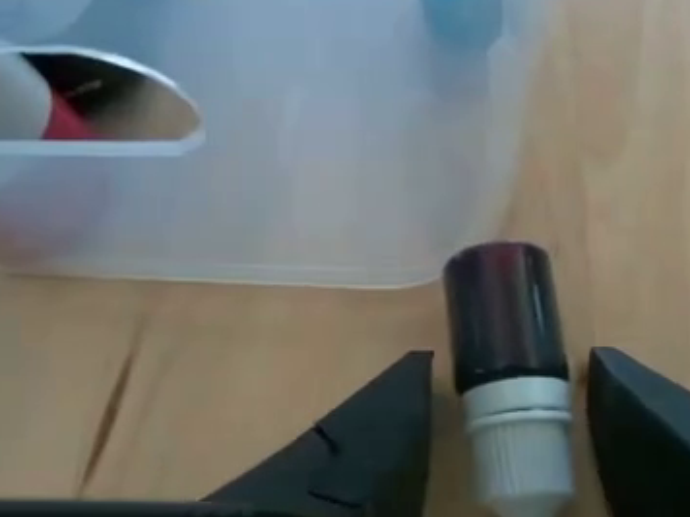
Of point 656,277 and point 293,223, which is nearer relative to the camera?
point 656,277

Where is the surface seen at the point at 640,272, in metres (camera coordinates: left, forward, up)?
(-0.056, 0.113, -0.003)

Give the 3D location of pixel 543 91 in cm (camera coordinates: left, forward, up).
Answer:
(-4.5, 13.7, 3.8)

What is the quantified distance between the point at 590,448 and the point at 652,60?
8.9 centimetres

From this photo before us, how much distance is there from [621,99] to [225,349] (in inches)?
3.88

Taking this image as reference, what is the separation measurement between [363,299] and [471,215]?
27 mm

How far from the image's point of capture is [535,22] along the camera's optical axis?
0.478 feet

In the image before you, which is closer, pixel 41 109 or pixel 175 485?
pixel 175 485

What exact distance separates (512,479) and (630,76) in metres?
0.095

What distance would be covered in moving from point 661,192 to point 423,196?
48 millimetres

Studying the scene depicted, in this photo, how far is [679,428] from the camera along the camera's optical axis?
6.9 cm

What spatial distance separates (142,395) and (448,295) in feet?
0.202

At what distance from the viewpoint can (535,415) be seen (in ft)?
0.294

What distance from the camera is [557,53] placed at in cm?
14.1

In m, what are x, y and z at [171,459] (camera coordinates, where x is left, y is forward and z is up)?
(0.031, 0.117, -0.036)

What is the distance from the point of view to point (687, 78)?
13.0 centimetres

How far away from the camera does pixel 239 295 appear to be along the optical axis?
0.130 m

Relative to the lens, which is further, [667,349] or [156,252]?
[156,252]

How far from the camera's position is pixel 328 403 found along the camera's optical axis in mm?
115

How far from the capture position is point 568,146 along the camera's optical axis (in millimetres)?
129

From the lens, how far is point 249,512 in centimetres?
3.6
